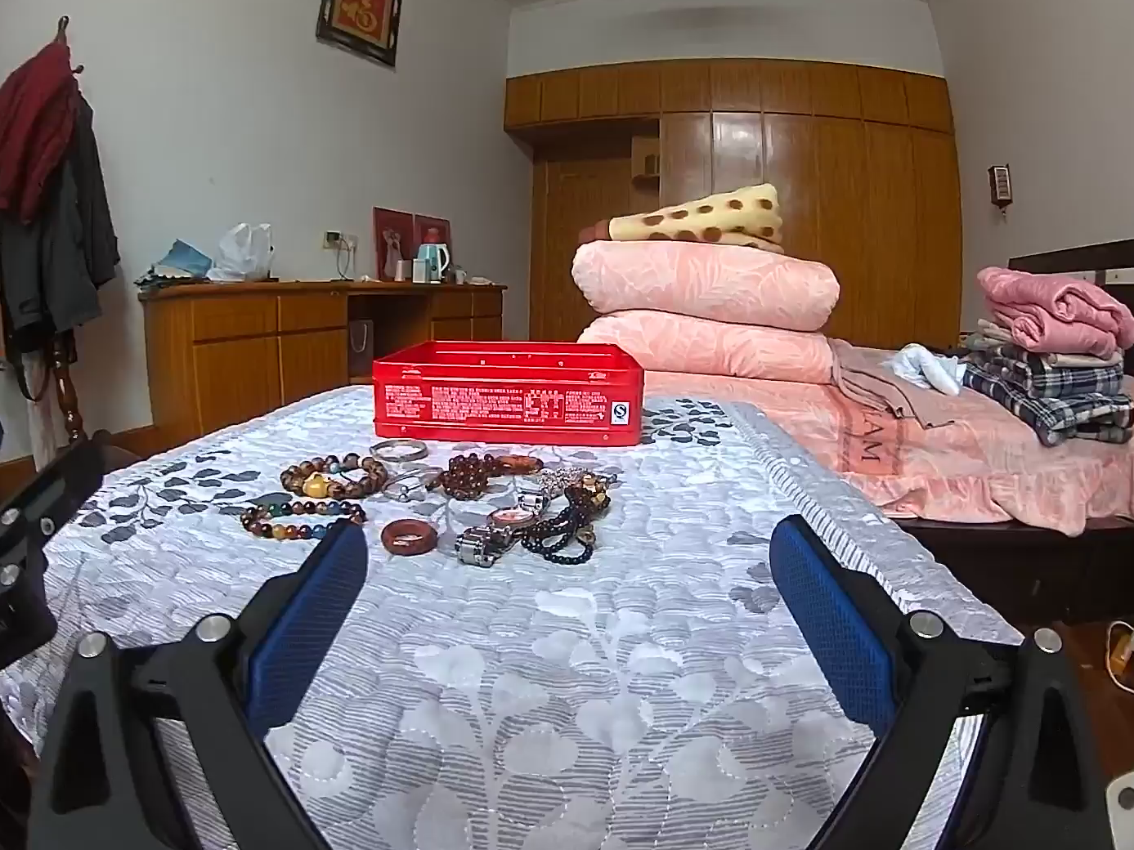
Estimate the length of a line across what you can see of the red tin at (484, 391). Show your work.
Real size: about 24.1 cm
Opposite edges: (373, 387), (642, 397)
Apparent size = sqrt((642 - 373)^2 + (397 - 387)^2) = 269 px
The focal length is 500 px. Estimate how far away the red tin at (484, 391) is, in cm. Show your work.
Depth = focal length * real size / apparent size = 500 * 24.1 / 269 = 44.8 cm
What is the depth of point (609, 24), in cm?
349.3
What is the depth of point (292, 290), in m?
1.707
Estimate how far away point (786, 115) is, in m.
3.096
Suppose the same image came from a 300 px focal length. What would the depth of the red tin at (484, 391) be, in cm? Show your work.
Depth = focal length * real size / apparent size = 300 * 24.1 / 269 = 26.9 cm
